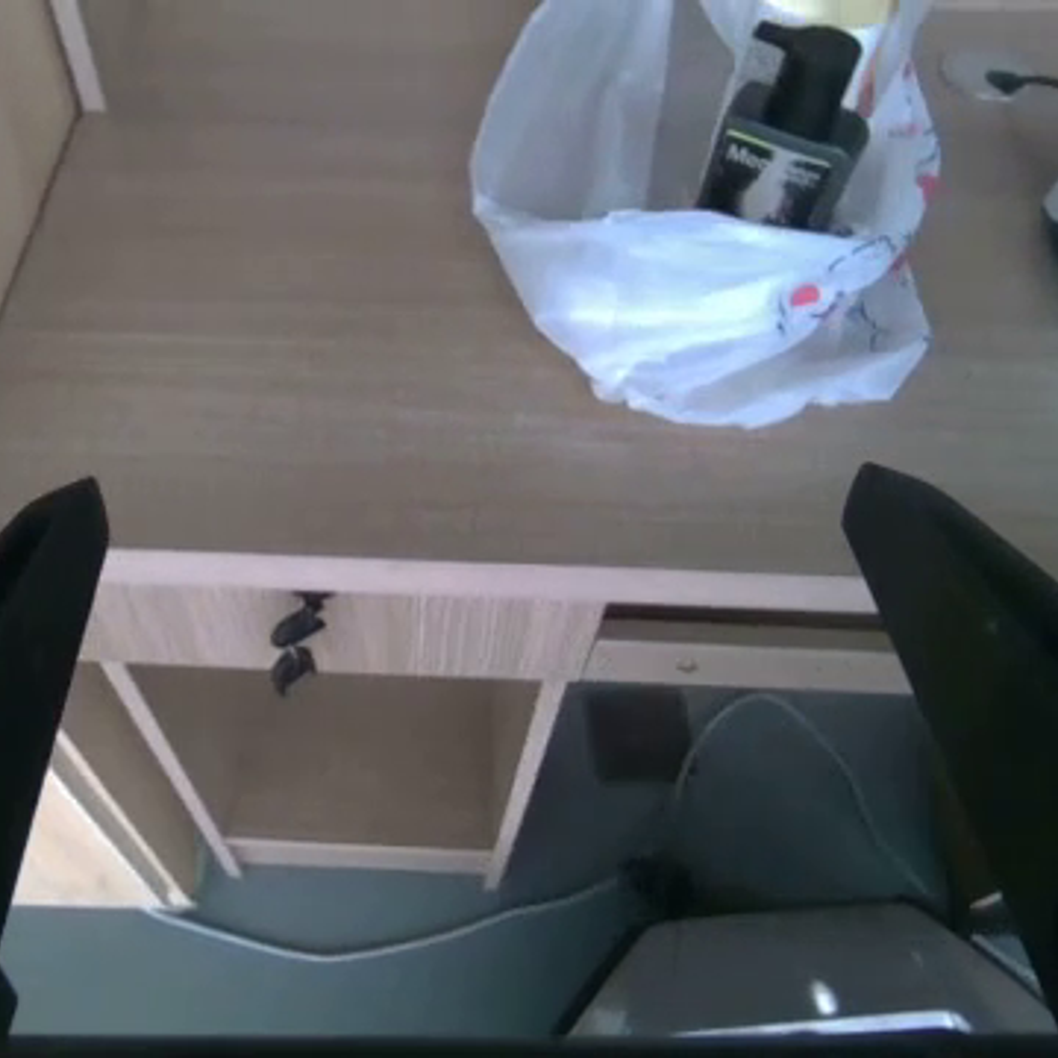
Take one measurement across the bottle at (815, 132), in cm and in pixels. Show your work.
Physical size ≈ 6.3 cm
Endpoints: (730, 105), (862, 148)
Apparent size = √((862 − 730)² + (148 − 105)²) = 139 px
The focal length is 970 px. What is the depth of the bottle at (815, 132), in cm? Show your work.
Distance from the camera = focal length × physical size / apparent size = 970 × 6.3 / 139 = 44.0 cm
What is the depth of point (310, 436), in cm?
47.0
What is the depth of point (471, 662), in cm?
54.8
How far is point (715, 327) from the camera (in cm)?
43.1
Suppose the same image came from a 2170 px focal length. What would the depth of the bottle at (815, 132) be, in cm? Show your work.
Distance from the camera = focal length × physical size / apparent size = 2170 × 6.3 / 139 = 98.4 cm
